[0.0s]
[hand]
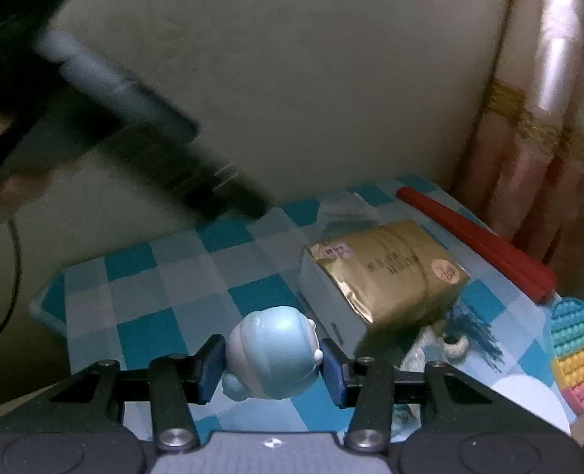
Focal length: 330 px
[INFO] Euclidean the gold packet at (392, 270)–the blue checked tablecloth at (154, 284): 22 cm
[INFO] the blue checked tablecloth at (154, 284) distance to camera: 29 cm
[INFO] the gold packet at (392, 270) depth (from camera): 26 cm
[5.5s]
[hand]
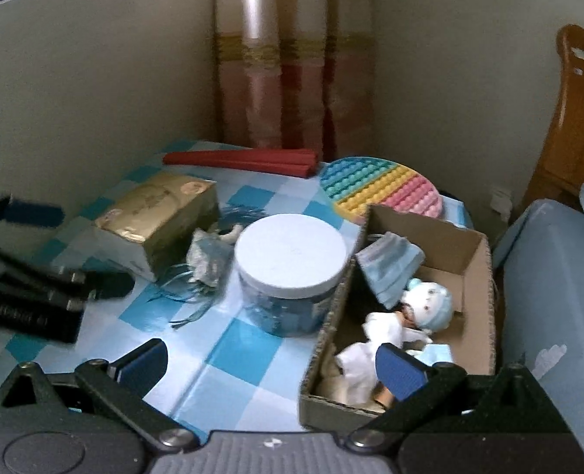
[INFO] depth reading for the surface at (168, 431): 6 cm
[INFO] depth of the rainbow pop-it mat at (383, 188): 48 cm
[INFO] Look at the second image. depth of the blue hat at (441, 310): 26 cm
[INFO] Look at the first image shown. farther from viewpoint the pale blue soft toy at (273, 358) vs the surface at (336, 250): the surface at (336, 250)
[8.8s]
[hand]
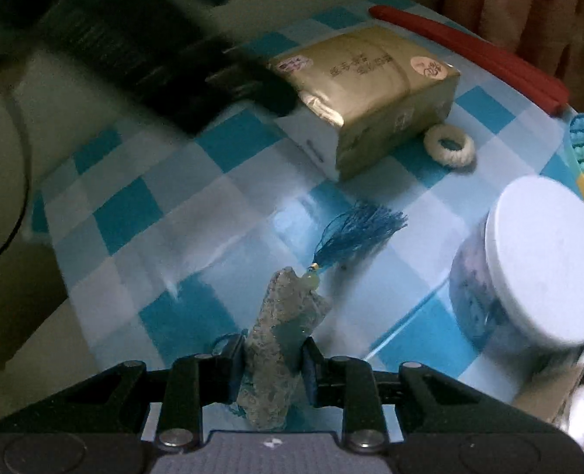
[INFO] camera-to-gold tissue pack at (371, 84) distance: 20 cm
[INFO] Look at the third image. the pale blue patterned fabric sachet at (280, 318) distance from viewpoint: 13 cm
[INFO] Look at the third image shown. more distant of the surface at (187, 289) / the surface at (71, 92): the surface at (71, 92)
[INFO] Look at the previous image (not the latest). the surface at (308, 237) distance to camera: 29 cm
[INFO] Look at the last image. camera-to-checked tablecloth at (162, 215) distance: 24 cm
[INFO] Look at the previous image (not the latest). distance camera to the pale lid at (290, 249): 28 cm
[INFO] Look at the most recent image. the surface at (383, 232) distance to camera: 21 cm
